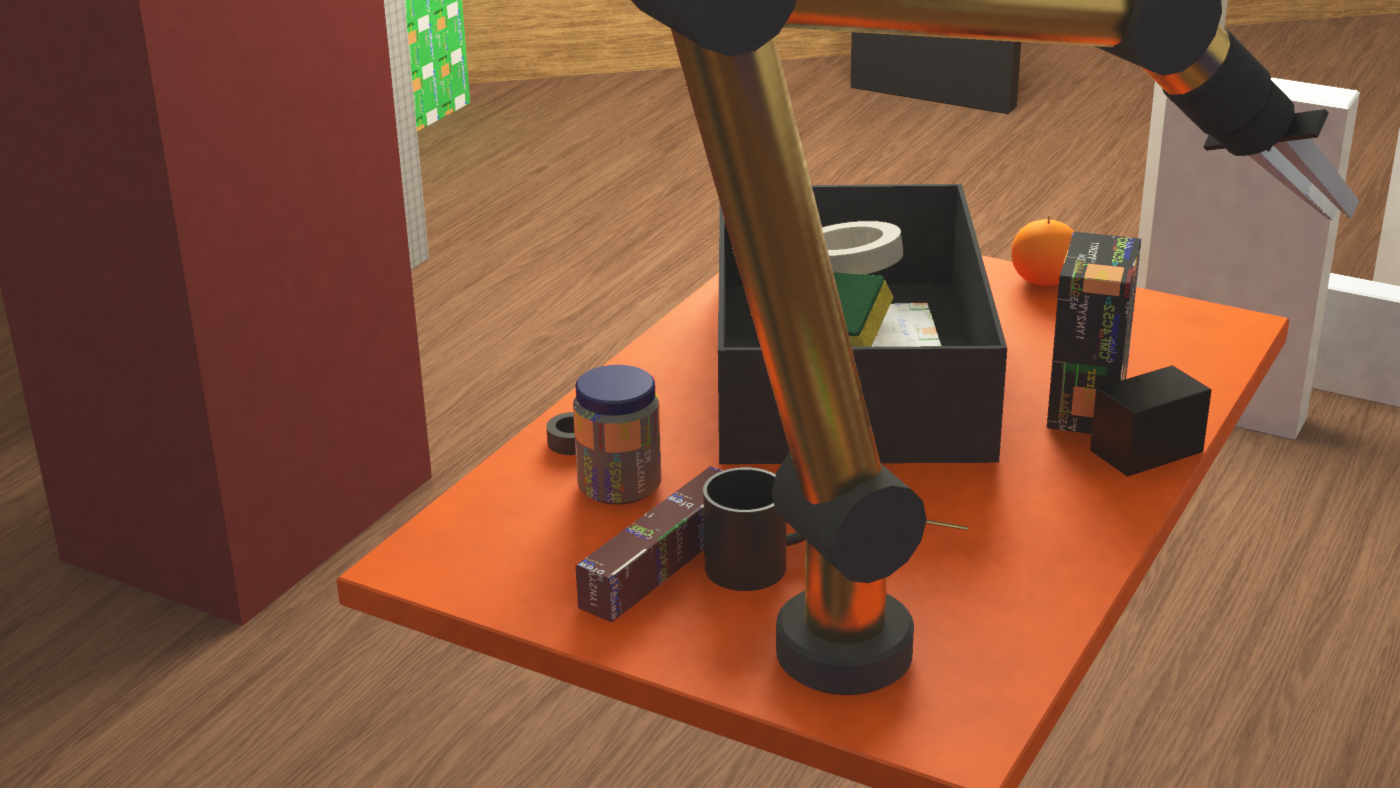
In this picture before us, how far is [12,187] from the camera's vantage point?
111.71 inches

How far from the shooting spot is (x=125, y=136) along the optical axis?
2663 mm

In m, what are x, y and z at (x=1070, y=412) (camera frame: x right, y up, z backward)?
(0.351, -0.018, -1.772)

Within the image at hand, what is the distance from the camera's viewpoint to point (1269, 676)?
2.886 meters

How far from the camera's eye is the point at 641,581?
154.4 centimetres

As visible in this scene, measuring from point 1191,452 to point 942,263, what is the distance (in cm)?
41.6

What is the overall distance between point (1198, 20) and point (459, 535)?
2.464 feet

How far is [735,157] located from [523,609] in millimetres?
504

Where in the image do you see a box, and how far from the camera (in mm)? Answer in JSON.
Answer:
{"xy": [1150, 420], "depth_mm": 1690}

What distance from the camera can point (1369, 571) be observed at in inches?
123.17

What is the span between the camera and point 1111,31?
4.474 ft

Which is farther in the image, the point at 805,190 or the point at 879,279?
the point at 879,279

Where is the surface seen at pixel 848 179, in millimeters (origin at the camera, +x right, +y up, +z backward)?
(369, 533, -4646)

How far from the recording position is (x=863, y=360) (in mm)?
1685

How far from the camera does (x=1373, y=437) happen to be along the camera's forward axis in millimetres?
3511

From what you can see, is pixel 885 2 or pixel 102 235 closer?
pixel 885 2

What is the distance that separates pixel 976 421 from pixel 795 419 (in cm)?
42.3

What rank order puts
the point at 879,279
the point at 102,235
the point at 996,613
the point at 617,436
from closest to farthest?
the point at 996,613 < the point at 617,436 < the point at 879,279 < the point at 102,235
